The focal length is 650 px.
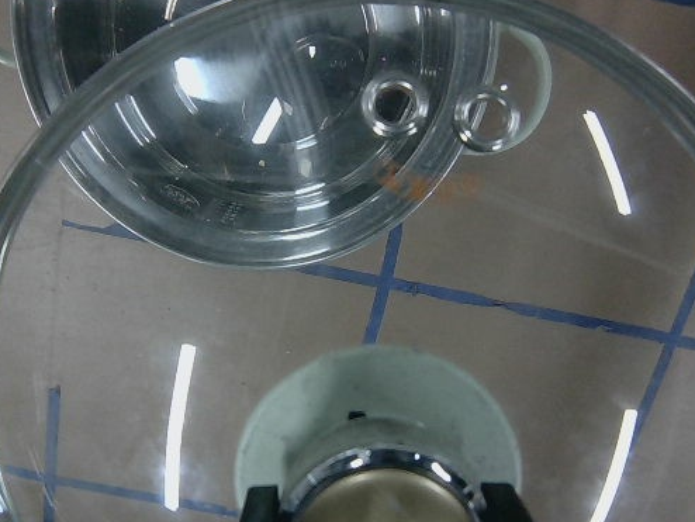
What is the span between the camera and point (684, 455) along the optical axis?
0.524 meters

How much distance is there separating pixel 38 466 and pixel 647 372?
1.620 ft

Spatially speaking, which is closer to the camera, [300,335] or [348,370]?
[348,370]

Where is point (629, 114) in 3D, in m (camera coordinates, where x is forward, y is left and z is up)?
(0.443, -0.187, 0.097)

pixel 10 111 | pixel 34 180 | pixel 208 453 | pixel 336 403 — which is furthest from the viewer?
pixel 208 453

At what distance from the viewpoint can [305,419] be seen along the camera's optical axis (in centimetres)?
15.2

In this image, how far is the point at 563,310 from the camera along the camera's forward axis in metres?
0.519

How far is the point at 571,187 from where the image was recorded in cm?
47.6

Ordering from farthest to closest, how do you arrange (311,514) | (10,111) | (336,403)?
1. (10,111)
2. (336,403)
3. (311,514)

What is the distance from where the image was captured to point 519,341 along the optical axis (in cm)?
52.6

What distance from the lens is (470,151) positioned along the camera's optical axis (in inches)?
13.86

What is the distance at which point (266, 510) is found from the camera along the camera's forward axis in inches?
5.51

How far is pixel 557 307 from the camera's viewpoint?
0.518m

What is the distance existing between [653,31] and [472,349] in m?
0.263

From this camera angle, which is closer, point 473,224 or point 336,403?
point 336,403

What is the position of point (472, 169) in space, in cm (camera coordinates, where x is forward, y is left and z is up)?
(47.7, -9.0, 6.6)

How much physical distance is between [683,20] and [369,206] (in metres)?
0.278

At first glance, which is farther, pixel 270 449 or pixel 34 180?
pixel 34 180

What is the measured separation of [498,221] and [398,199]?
0.567 feet

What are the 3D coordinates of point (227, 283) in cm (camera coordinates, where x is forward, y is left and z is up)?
(48.5, 9.0, -1.7)

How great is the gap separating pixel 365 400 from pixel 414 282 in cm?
36.2

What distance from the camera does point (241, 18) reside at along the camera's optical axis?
0.178m
